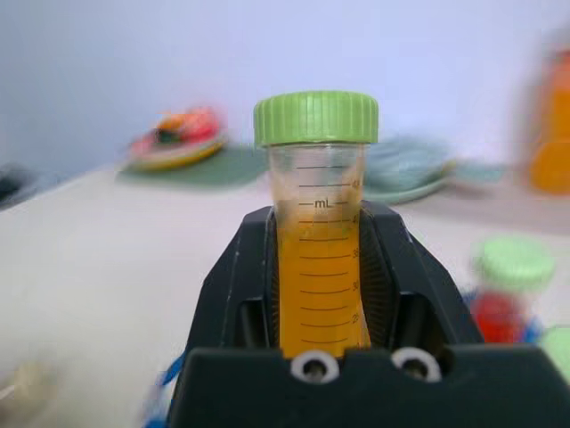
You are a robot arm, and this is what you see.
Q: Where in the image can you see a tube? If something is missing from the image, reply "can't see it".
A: (320, 268)
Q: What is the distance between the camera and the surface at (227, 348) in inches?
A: 2.5 inches
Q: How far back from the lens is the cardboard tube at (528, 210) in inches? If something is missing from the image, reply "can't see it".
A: can't see it
